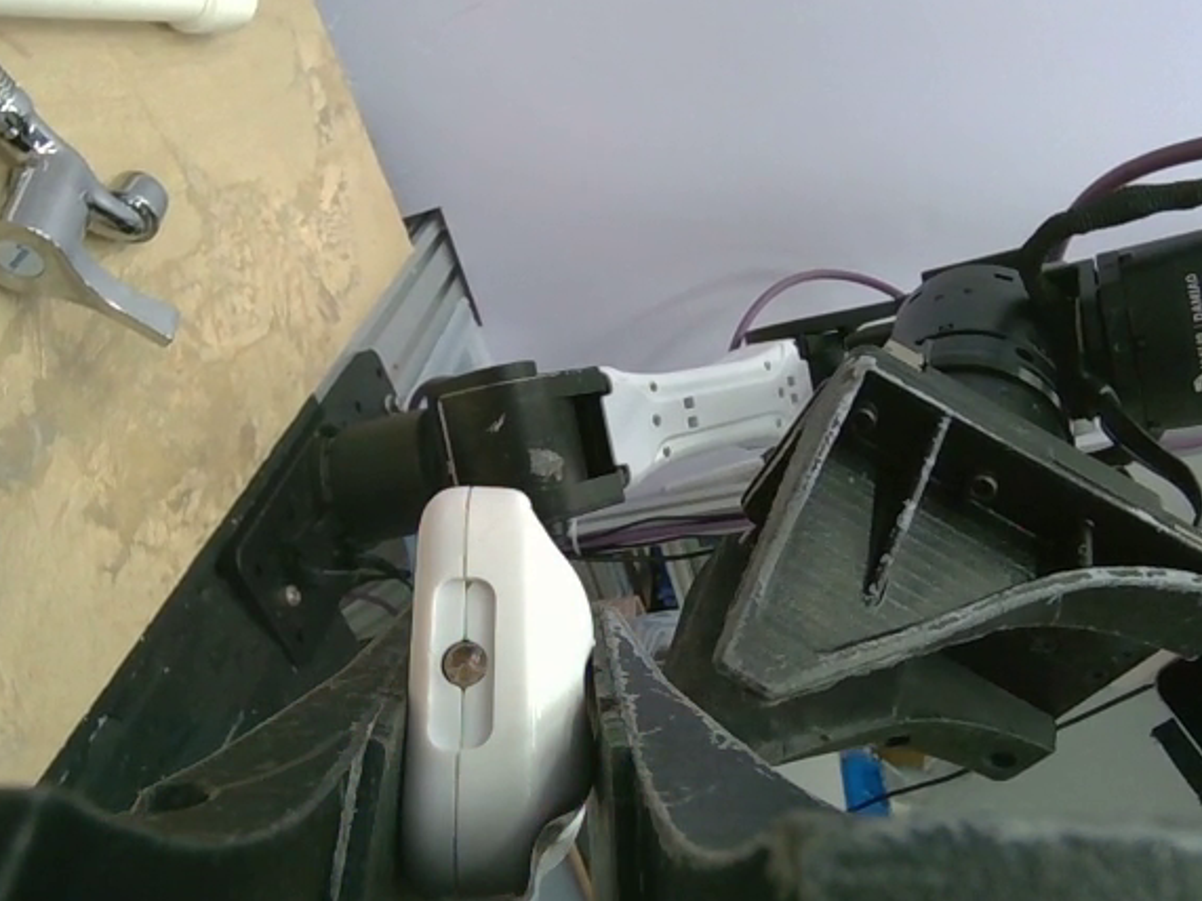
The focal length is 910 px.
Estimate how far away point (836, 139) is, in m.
0.638
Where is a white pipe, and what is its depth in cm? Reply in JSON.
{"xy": [190, 5], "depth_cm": 38.5}
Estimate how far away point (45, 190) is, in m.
0.291
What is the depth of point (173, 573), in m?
0.349
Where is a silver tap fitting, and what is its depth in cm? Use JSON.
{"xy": [49, 205], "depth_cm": 28.9}
